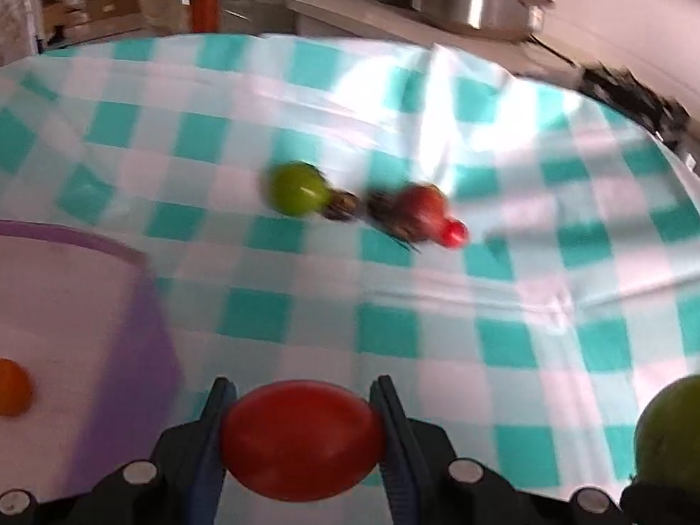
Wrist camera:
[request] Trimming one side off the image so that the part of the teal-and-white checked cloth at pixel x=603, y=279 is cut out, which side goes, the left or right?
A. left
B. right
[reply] B. right
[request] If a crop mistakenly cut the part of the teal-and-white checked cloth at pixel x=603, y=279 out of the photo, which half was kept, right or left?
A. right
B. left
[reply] B. left
